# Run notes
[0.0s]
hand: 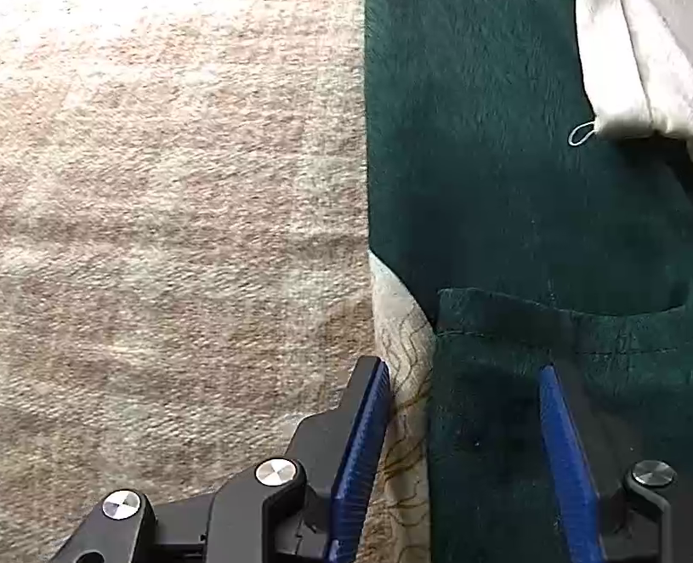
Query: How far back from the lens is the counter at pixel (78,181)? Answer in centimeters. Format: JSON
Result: {"answer_cm": 16.7}
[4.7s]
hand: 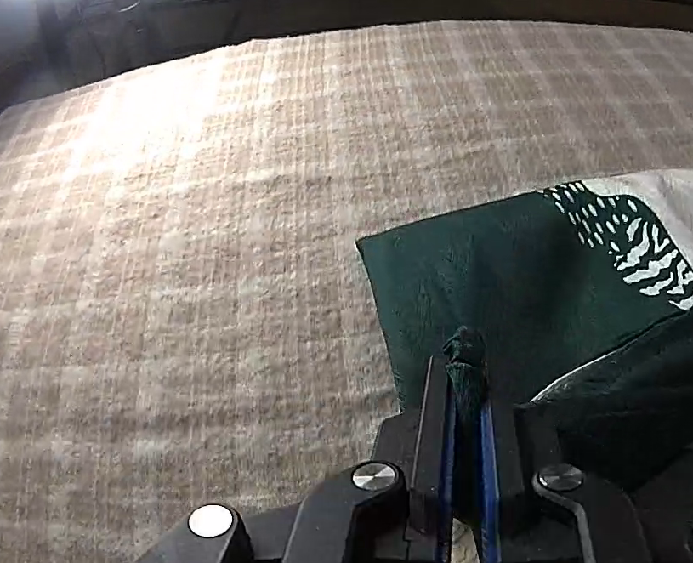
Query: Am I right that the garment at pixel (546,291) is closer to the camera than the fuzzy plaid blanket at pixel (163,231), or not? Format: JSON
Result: {"answer": true}
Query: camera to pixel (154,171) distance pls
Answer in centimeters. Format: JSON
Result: {"answer_cm": 32.1}
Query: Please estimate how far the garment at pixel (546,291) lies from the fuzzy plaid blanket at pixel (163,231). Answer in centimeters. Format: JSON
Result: {"answer_cm": 20.8}
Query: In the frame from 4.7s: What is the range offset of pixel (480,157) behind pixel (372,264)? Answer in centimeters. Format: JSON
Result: {"answer_cm": 4.4}
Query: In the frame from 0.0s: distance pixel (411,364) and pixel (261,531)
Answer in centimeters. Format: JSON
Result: {"answer_cm": 7.5}
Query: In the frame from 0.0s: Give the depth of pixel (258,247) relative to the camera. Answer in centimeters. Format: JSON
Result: {"answer_cm": 16.0}
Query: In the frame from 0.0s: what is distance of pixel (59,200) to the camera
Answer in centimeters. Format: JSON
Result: {"answer_cm": 16.4}
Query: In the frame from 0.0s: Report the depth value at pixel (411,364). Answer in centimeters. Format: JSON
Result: {"answer_cm": 13.9}
